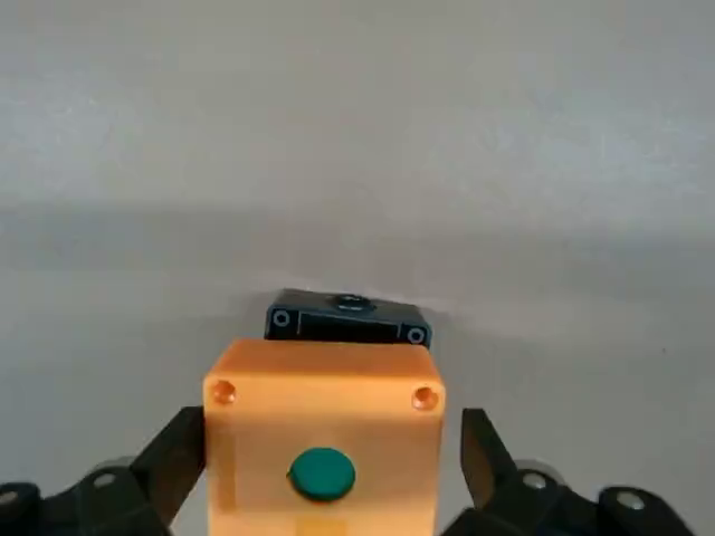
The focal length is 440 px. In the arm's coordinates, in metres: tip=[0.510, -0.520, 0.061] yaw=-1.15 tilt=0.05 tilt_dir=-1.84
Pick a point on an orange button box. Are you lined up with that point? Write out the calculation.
Orange button box: at (325, 440)
Where the gripper would land: (336, 414)
Offset right in the picture ≈ -0.003 m
Offset up in the picture ≈ 0.003 m
Picture right, in the arm's axes = (cos(yaw), sin(yaw)) = (cos(-1.15), sin(-1.15)) = (0.408, -0.913)
Picture up, in the arm's axes = (-sin(yaw), cos(yaw)) = (0.913, 0.408)
Move = offset right × picture right + offset up × picture up = -0.003 × (0.408, -0.913) + 0.003 × (0.913, 0.408) = (0.002, 0.004) m
Target = tip + move = (0.510, -0.520) + (0.002, 0.004) = (0.512, -0.516) m
Length of the move = √(0.002² + 0.004²) = 0.004 m
Lined up (within 0.02 m)? 0.004 < 0.02, so yes
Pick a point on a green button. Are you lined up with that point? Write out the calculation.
Green button: at (323, 475)
Where the gripper would land: (336, 414)
Offset right in the picture ≈ -0.004 m
Offset up in the picture ≈ -0.008 m
Picture right, in the arm's axes = (cos(yaw), sin(yaw)) = (cos(-1.15), sin(-1.15)) = (0.408, -0.913)
Picture up, in the arm's axes = (-sin(yaw), cos(yaw)) = (0.913, 0.408)
Move = offset right × picture right + offset up × picture up = -0.004 × (0.408, -0.913) + (-0.008) × (0.913, 0.408) = (-0.009, 0.000) m
Target = tip + move = (0.510, -0.520) + (-0.009, 0.000) = (0.501, -0.520) m
Length of the move = √((-0.009)² + 0.000²) = 0.009 m
Lined up (within 0.02 m)? 0.009 < 0.02, so yes
